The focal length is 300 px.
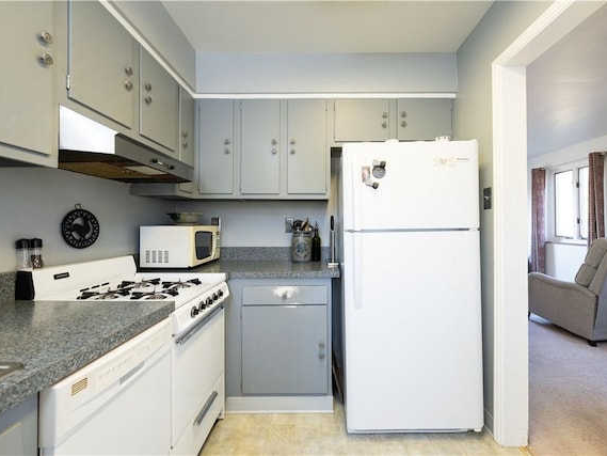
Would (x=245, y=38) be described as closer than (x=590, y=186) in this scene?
Yes

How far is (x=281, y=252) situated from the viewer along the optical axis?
8.47 ft

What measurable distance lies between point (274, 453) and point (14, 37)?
6.72 ft

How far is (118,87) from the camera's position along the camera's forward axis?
1414 mm

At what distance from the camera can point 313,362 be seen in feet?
6.33

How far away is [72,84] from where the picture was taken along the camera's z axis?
1.15 metres

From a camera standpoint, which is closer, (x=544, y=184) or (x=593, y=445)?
(x=593, y=445)

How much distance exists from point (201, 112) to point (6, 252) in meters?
1.47

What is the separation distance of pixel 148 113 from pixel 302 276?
1.28m

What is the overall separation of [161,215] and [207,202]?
0.37 m

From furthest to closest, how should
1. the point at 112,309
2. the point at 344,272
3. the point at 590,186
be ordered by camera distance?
the point at 590,186 > the point at 344,272 > the point at 112,309

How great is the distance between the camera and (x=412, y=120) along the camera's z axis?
7.29 feet

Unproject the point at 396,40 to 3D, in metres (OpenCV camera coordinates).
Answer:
(0.65, -1.30, 2.05)

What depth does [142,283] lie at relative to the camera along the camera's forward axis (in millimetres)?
1683

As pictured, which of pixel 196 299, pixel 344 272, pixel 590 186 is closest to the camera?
pixel 196 299

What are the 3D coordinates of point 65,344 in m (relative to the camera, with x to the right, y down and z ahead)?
(-0.62, 0.30, 0.80)

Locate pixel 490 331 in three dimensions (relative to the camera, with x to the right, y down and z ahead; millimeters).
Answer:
(1081, 598, 1683)

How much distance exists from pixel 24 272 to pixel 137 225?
872 millimetres

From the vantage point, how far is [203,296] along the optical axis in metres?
1.54

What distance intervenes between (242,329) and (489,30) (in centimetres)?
237

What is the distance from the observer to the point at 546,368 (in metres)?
2.48

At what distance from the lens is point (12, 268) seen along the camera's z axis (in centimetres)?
128

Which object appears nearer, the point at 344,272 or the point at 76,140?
the point at 76,140
